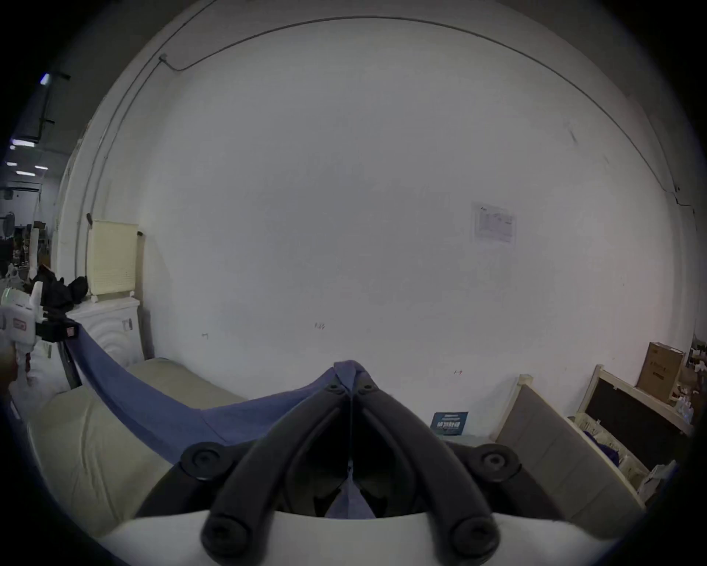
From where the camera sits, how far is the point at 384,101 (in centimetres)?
72.1

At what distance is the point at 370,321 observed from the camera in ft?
2.617

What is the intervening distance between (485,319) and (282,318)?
0.843 metres

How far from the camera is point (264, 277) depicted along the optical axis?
0.834 meters

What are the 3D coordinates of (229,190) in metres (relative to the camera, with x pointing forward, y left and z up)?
(0.825, 0.595, 0.443)

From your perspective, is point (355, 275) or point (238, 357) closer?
point (355, 275)

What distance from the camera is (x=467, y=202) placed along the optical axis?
72.7 centimetres

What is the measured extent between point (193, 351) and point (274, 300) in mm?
657

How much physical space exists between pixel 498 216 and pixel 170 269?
1.692 meters

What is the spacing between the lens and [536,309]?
27.93 inches

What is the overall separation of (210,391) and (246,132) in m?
1.336

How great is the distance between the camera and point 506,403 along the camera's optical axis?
0.718 metres

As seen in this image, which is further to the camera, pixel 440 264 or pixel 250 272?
pixel 250 272

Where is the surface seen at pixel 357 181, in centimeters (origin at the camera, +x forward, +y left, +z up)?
(76.6, -1.5, 40.3)

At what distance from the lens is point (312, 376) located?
838 mm

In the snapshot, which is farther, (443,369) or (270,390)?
(270,390)

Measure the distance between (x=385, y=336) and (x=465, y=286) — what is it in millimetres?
376

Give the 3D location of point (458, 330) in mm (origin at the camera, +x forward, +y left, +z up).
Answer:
(761, -422, -188)

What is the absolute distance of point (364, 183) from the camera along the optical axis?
76.4 centimetres

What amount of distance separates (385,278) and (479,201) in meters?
0.512

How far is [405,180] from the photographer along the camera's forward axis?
0.747m
